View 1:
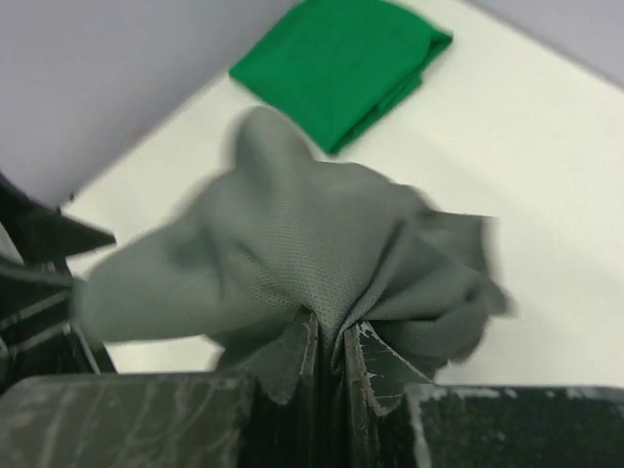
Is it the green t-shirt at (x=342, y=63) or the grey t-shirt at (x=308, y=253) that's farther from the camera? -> green t-shirt
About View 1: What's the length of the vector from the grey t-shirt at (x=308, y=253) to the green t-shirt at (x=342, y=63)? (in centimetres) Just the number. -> 53.3
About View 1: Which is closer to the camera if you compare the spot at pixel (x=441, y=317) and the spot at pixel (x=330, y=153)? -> spot at pixel (x=441, y=317)
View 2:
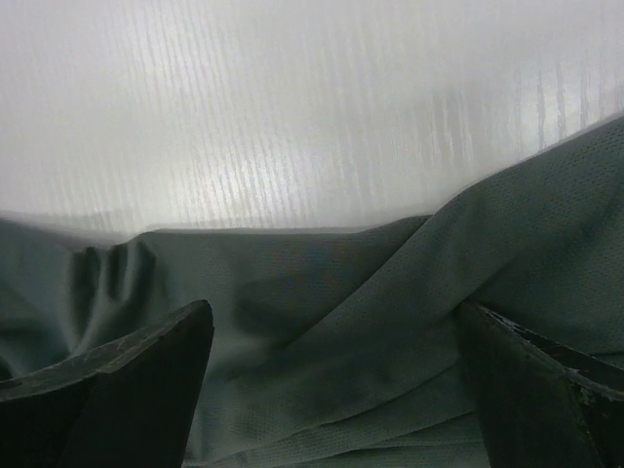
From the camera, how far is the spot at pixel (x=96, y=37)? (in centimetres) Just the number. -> 17.6
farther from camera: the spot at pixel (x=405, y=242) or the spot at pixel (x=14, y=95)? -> spot at pixel (x=14, y=95)
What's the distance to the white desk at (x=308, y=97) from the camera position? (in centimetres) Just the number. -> 15.2
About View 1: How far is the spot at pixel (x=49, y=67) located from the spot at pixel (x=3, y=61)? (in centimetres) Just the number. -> 5.1
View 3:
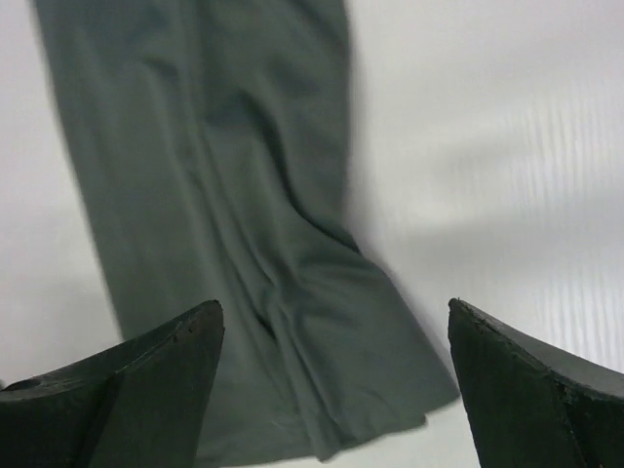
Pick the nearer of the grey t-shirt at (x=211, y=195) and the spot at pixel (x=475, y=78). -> spot at pixel (x=475, y=78)
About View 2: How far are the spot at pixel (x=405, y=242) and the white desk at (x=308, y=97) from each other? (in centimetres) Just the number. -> 6.2
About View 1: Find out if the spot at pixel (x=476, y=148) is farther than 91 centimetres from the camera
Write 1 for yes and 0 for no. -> 0
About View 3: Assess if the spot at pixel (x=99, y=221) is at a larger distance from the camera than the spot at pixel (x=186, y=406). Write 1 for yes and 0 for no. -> 1
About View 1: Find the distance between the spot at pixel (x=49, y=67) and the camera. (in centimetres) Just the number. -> 61.5
